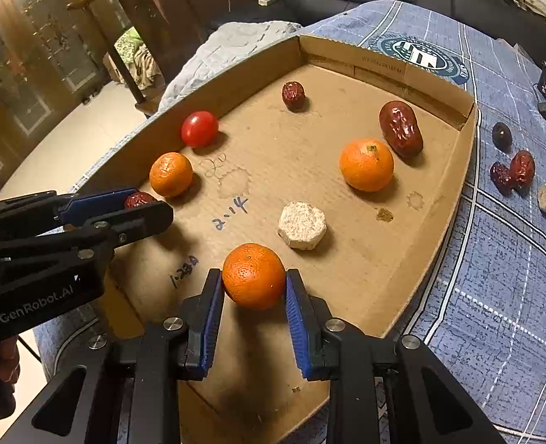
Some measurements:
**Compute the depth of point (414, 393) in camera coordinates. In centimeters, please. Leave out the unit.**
5

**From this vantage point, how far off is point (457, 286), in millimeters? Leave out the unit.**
125

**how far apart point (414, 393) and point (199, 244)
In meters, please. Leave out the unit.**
0.14

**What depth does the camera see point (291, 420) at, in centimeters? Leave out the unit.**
8

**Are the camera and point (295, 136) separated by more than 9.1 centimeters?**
yep

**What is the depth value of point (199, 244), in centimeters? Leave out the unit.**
16

